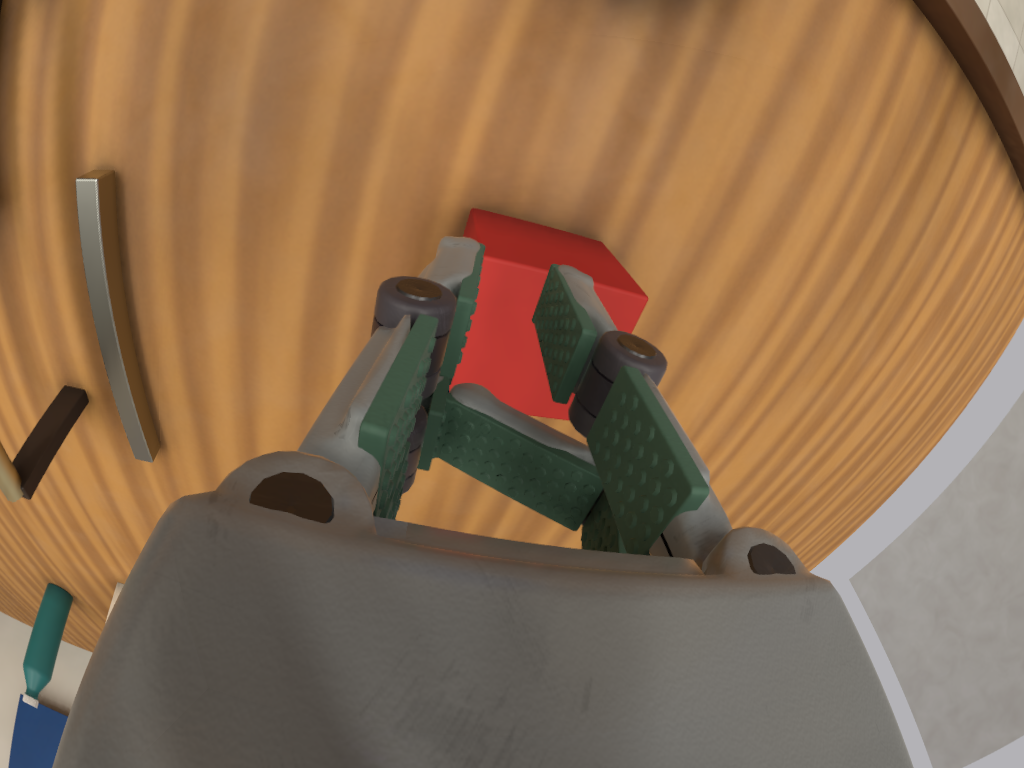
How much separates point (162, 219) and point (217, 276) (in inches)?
2.27

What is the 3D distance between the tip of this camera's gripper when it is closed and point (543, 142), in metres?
0.172

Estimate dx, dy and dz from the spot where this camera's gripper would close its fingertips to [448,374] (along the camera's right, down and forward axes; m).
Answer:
(-0.010, 0.007, -0.029)

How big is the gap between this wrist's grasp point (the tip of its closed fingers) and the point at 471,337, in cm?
9.6

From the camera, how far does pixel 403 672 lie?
2.6cm

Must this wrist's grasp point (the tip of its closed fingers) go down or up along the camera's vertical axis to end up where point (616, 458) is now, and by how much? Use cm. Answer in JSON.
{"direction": "down", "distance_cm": 2.3}

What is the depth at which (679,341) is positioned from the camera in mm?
347

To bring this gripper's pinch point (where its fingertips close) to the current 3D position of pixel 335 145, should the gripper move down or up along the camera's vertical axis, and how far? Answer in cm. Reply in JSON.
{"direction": "up", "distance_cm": 12.7}

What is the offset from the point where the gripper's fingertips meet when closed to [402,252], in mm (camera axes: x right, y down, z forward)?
(-64, -73, 140)

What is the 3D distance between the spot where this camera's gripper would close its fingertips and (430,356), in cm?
4.5

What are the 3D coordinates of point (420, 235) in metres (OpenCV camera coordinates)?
(-0.056, -0.092, 0.264)

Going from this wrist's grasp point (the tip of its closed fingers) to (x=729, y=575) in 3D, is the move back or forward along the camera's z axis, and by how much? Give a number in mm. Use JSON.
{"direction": "back", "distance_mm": 84}

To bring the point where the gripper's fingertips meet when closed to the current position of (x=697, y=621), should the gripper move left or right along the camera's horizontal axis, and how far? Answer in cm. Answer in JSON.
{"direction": "right", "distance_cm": 2.2}

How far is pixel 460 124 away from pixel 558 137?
58 mm

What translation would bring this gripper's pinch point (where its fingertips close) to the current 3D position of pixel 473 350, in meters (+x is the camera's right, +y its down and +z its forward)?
(-0.015, -0.008, 0.098)

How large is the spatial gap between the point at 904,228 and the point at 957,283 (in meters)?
0.184

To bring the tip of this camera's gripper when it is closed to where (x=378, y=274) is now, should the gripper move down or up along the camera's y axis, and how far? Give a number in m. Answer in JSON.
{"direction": "up", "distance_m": 0.061}

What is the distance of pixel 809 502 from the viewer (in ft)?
1.949

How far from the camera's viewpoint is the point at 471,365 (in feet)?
0.764

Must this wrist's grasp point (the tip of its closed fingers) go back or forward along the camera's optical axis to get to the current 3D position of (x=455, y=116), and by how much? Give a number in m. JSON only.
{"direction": "forward", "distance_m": 0.092}
